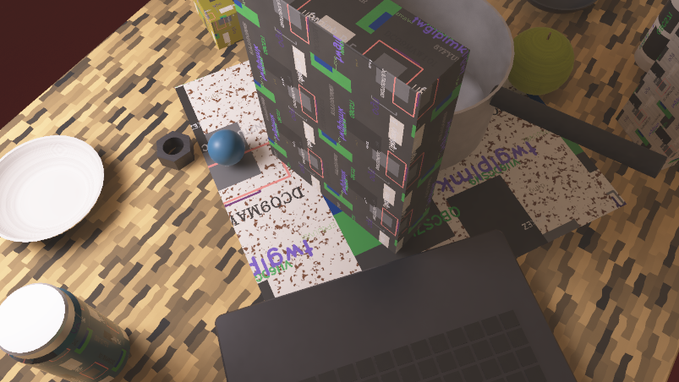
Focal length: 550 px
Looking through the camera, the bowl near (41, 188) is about 65 centimeters away.
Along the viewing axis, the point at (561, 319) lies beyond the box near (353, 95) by 14 centimeters.
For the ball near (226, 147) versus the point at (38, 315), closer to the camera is the point at (38, 315).
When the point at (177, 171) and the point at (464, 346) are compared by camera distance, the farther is the point at (177, 171).
